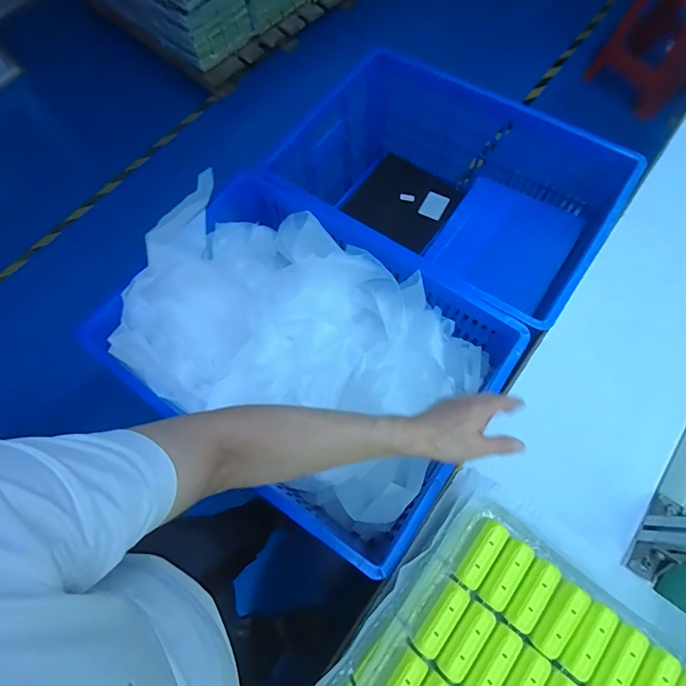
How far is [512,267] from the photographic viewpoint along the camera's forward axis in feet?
3.300

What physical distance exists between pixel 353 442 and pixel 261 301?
442 millimetres

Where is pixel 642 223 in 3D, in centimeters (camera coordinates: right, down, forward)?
(57.3, -22.9, 78.8)

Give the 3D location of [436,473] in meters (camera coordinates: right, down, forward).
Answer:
(0.142, 0.198, 0.625)

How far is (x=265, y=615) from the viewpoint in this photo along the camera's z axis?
4.003 feet

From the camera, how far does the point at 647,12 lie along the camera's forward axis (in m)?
1.788

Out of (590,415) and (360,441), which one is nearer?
(360,441)

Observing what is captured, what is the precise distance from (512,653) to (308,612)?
958 millimetres

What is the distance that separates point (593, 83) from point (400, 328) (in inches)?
81.83

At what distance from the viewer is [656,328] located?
727mm

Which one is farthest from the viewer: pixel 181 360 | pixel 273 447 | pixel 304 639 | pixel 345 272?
pixel 304 639

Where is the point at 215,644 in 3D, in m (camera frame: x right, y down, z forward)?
(-0.133, 0.314, 0.430)

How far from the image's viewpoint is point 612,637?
1.377 ft

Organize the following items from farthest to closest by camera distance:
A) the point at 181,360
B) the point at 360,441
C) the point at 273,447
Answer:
the point at 181,360
the point at 360,441
the point at 273,447

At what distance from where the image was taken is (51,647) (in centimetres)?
19.1

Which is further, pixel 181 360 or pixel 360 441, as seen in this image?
pixel 181 360

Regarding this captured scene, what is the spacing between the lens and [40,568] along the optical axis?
7.73 inches

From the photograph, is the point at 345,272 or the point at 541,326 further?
the point at 345,272

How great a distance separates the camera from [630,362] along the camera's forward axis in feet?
2.368

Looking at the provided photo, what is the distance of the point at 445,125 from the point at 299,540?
1278mm

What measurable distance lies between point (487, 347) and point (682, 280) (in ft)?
1.189

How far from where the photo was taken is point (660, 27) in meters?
1.767

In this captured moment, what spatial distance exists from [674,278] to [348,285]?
596mm
